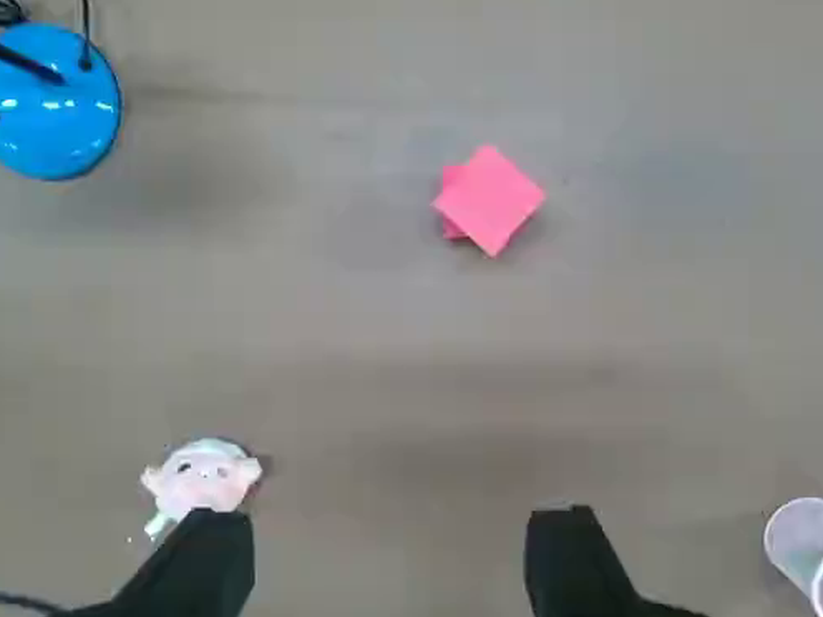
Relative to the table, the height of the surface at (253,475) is 1.6 centimetres.
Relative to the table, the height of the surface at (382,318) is 0.0 centimetres.
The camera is 60.4 centimetres above the table.
